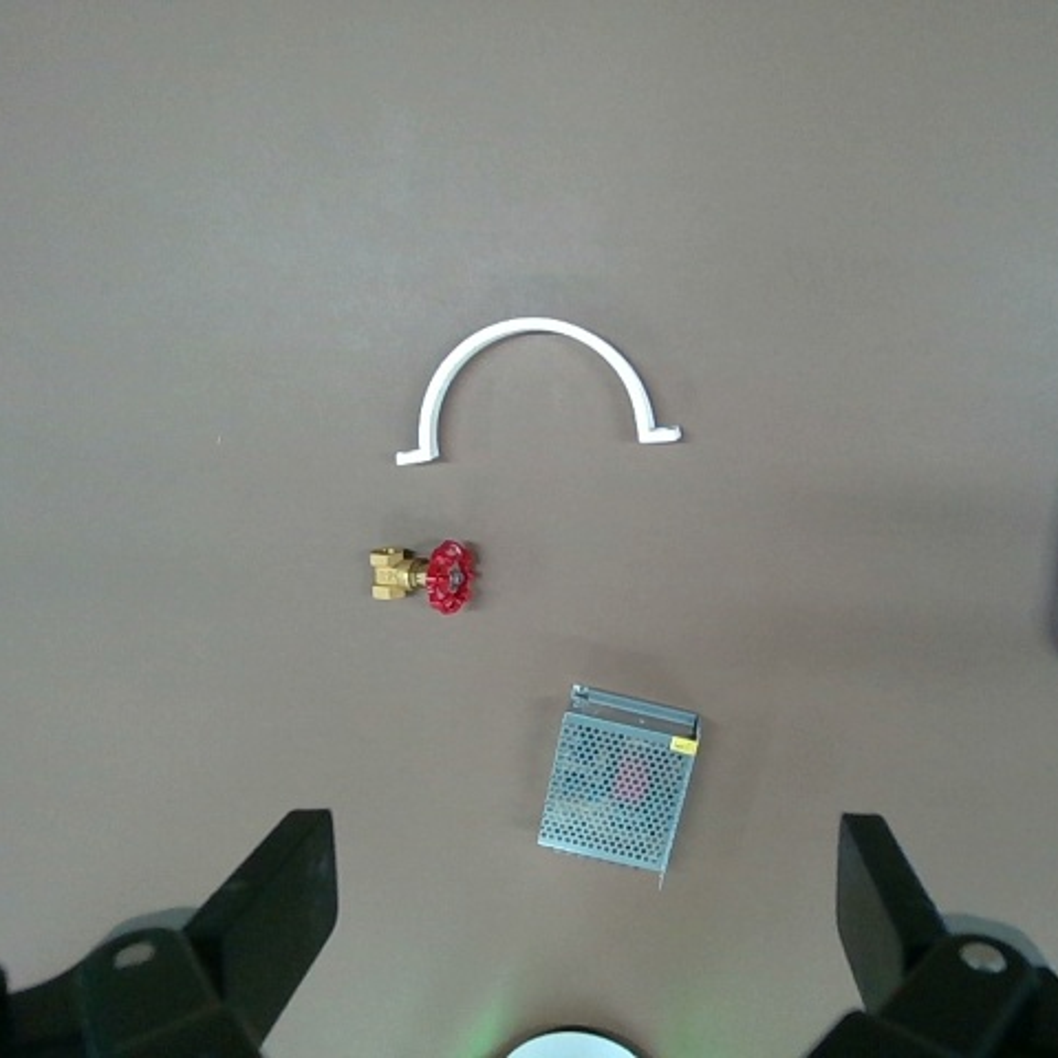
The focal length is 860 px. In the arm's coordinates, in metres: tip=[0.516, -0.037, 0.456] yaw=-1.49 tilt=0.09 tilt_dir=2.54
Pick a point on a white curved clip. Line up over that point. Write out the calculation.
White curved clip: pixel (649, 435)
Spot straight below the gripper: (661, 524)
Offset right in the picture ≈ -0.007 m
Offset up in the picture ≈ 0.066 m
Picture right, in the arm's axes = (cos(yaw), sin(yaw)) = (cos(-1.49), sin(-1.49)) = (0.081, -0.997)
Picture up, in the arm's axes = (-sin(yaw), cos(yaw)) = (0.997, 0.081)
Move = offset right × picture right + offset up × picture up = -0.007 × (0.081, -0.997) + 0.066 × (0.997, 0.081) = (0.065, 0.012) m
New position = tip + move = (0.516, -0.037) + (0.065, 0.012) = (0.581, -0.025) m
Length of the move = √(0.065² + 0.012²) = 0.066 m
Already lined up (within 0.02 m)? 0.066 ≥ 0.02, so no
